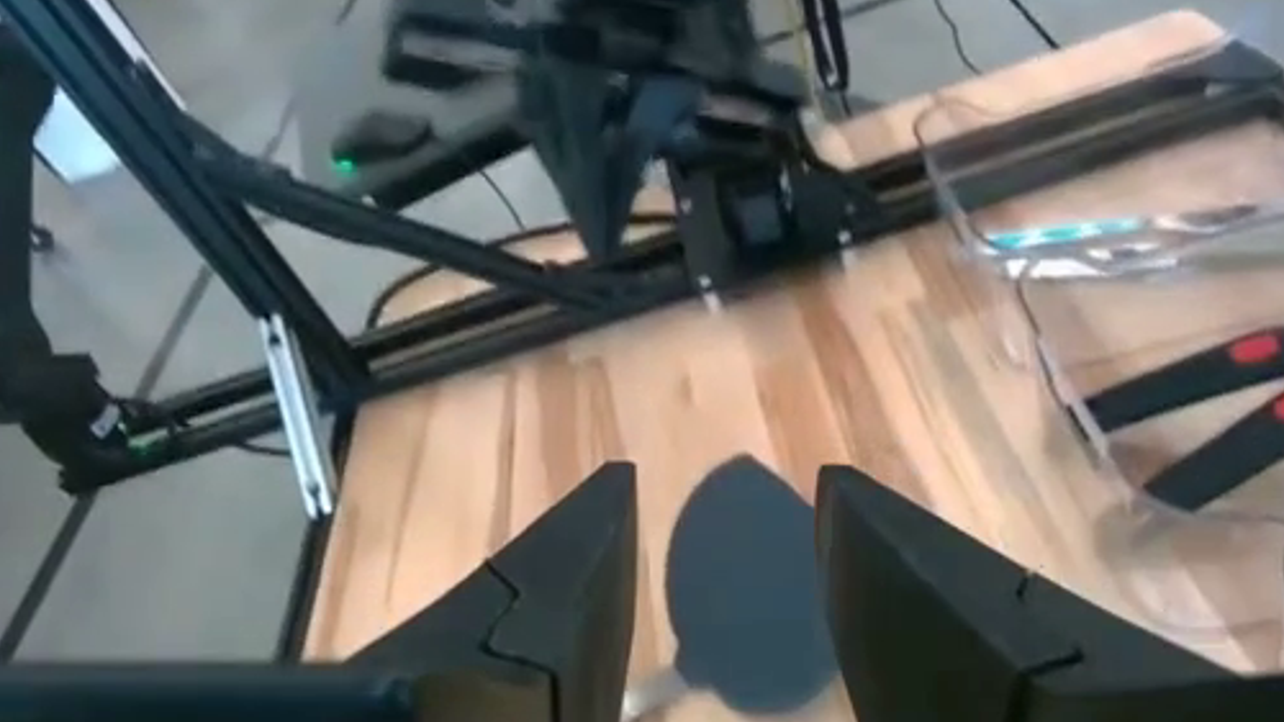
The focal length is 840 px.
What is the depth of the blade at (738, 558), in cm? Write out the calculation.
Actual size ≈ 12.6 cm
Edge pixels: (724, 463), (763, 715)
Size in the image = √((763 − 724)² + (715 − 463)²) = 255 px
Distance from the camera = focal length × actual size ÷ size in the image = 840 × 12.6 ÷ 255 = 41.5 cm
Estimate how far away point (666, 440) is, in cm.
55.7
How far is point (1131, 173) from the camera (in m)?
0.592
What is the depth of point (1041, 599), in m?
0.068
